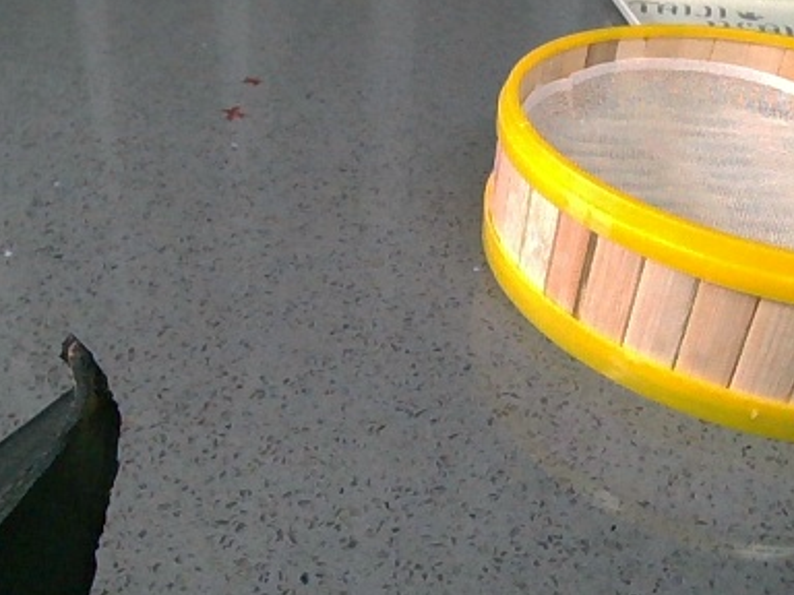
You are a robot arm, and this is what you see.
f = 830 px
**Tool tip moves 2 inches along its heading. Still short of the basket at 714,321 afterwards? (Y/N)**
Y.

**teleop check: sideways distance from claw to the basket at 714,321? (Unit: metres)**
0.094 metres right.

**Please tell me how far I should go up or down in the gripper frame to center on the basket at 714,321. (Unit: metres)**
0.081 metres down.

